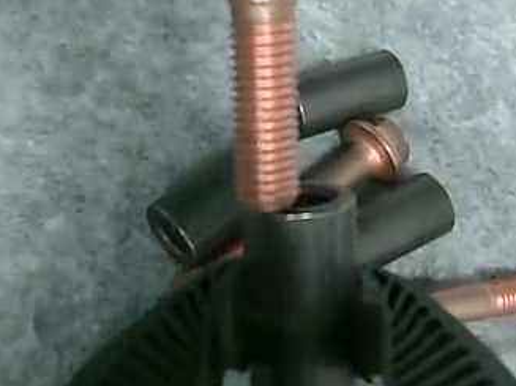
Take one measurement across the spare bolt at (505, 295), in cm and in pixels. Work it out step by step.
Physical size ≈ 1.0 cm
Endpoints: (502, 274), (509, 314)
Size in pixels = √((509 − 502)² + (314 − 274)²) = 41 px
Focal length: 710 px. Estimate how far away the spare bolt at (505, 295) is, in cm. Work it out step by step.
Distance = focal length × physical size ÷ size in pixels = 710 × 1.0 ÷ 41 = 17.3 cm
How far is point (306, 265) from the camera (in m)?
0.113
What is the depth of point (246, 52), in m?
0.111
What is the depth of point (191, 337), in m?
0.102
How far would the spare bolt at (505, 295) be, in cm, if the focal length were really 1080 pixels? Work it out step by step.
Distance = focal length × physical size ÷ size in pixels = 1080 × 1.0 ÷ 41 = 26.3 cm
